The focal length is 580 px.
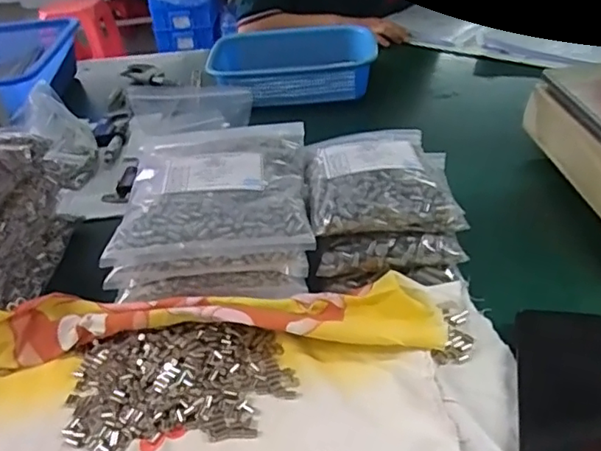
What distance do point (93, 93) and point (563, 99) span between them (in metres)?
0.948

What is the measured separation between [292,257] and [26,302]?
258mm

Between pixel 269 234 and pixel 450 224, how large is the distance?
174mm

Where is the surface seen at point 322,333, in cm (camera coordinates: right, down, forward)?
(1.9, 9.3, 49.7)

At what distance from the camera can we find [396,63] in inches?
45.12

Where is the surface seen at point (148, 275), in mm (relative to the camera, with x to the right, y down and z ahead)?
(-144, 48, 544)

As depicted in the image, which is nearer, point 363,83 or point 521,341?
point 521,341

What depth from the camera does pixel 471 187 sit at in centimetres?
78.9

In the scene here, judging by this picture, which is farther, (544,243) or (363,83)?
(363,83)

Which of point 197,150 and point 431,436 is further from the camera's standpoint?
point 197,150

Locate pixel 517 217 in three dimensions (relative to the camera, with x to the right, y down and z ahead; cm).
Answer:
(27.6, -1.0, 73.2)

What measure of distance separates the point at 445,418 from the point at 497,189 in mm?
410

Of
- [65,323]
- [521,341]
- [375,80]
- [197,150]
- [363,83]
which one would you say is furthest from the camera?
[375,80]

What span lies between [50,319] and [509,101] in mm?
715

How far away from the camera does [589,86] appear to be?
675 mm

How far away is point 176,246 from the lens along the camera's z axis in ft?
1.716

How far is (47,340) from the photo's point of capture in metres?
0.543

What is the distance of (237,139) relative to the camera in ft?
2.130

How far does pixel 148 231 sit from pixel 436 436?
0.991 ft

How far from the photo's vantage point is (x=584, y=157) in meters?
0.633

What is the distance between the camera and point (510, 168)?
0.789 m

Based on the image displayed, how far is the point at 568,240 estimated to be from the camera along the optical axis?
0.679 m

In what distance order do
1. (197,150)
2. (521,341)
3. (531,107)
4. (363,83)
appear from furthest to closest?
(363,83) → (531,107) → (197,150) → (521,341)
